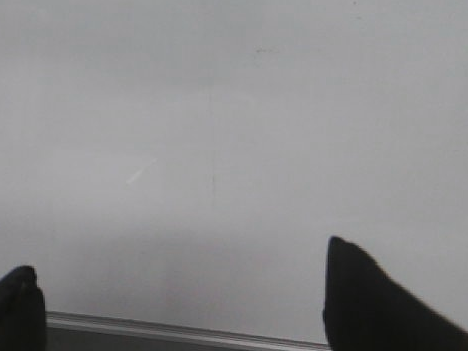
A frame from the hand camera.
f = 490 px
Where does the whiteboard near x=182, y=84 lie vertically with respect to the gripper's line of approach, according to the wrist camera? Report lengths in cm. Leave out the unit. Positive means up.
+1.0
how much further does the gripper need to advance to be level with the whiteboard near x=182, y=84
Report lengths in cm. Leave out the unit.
19.9
